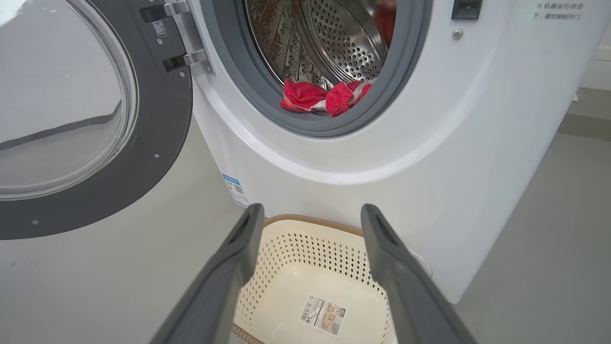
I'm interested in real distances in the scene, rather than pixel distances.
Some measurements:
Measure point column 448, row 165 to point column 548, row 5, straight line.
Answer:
about 6.4 in
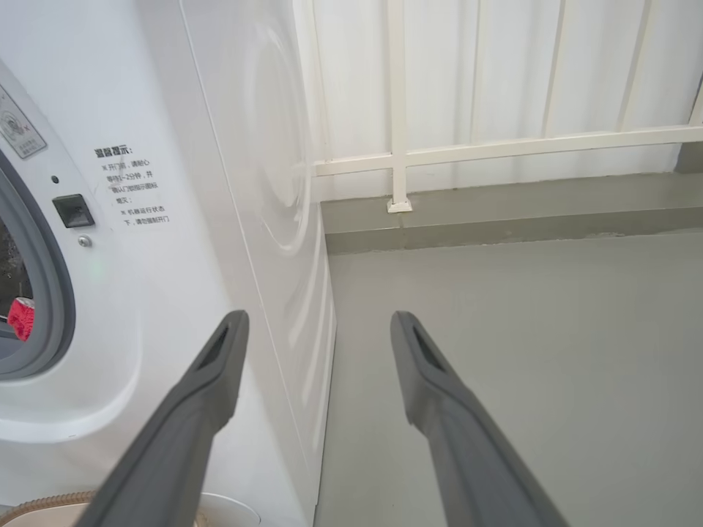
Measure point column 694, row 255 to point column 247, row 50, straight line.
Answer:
about 46.2 in
